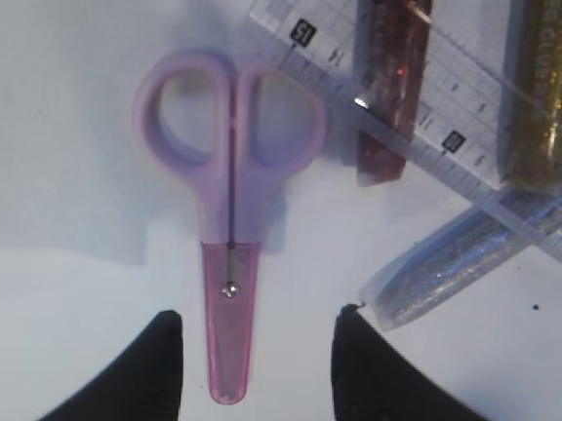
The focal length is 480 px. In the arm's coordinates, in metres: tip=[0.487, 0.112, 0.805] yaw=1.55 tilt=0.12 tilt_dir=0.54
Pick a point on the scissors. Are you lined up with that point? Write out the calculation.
Scissors: pixel (230, 214)
Spot straight below the gripper: (251, 267)
Gap right in the image ≈ -0.006 m
Gap up in the image ≈ 0.018 m
Image right, in the arm's axes = (cos(yaw), sin(yaw)) = (cos(1.55), sin(1.55)) = (0.021, 1.000)
Image up, in the arm's axes = (-sin(yaw), cos(yaw)) = (-1.000, 0.021)
Move = gap right × image right + gap up × image up = -0.006 × (0.021, 1.000) + 0.018 × (-1.000, 0.021) = (-0.018, -0.006) m
Goal = tip + move = (0.487, 0.112) + (-0.018, -0.006) = (0.469, 0.106) m
Length of the move = √((-0.018)² + (-0.006)²) = 0.019 m
Lined up (within 0.02 m)? 0.019 < 0.02, so yes
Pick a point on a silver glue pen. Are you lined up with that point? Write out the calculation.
Silver glue pen: pixel (464, 268)
Spot straight below the gripper: (251, 267)
Gap right in the image ≈ 0.066 m
Gap up in the image ≈ 0.000 m
Image right, in the arm's axes = (cos(yaw), sin(yaw)) = (cos(1.55), sin(1.55)) = (0.021, 1.000)
Image up, in the arm's axes = (-sin(yaw), cos(yaw)) = (-1.000, 0.021)
Move = gap right × image right + gap up × image up = 0.066 × (0.021, 1.000) + 0.000 × (-1.000, 0.021) = (0.001, 0.066) m
Goal = tip + move = (0.487, 0.112) + (0.001, 0.066) = (0.488, 0.178) m
Length of the move = √(0.001² + 0.066²) = 0.066 m
Lined up (within 0.02 m)? 0.066 ≥ 0.02, so no
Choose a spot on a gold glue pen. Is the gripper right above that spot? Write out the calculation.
Gold glue pen: pixel (538, 88)
Spot straight below the gripper: (251, 267)
Gap right in the image ≈ 0.076 m
Gap up in the image ≈ 0.056 m
Image right, in the arm's axes = (cos(yaw), sin(yaw)) = (cos(1.55), sin(1.55)) = (0.021, 1.000)
Image up, in the arm's axes = (-sin(yaw), cos(yaw)) = (-1.000, 0.021)
Move = gap right × image right + gap up × image up = 0.076 × (0.021, 1.000) + 0.056 × (-1.000, 0.021) = (-0.054, 0.077) m
Goal = tip + move = (0.487, 0.112) + (-0.054, 0.077) = (0.433, 0.189) m
Length of the move = √((-0.054)² + 0.077²) = 0.094 m
Lined up (within 0.02 m)? 0.094 ≥ 0.02, so no
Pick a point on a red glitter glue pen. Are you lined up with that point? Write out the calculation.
Red glitter glue pen: pixel (391, 88)
Spot straight below the gripper: (251, 267)
Gap right in the image ≈ 0.034 m
Gap up in the image ≈ 0.057 m
Image right, in the arm's axes = (cos(yaw), sin(yaw)) = (cos(1.55), sin(1.55)) = (0.021, 1.000)
Image up, in the arm's axes = (-sin(yaw), cos(yaw)) = (-1.000, 0.021)
Move = gap right × image right + gap up × image up = 0.034 × (0.021, 1.000) + 0.057 × (-1.000, 0.021) = (-0.056, 0.035) m
Goal = tip + move = (0.487, 0.112) + (-0.056, 0.035) = (0.431, 0.147) m
Length of the move = √((-0.056)² + 0.035²) = 0.066 m
Lined up (within 0.02 m)? 0.066 ≥ 0.02, so no
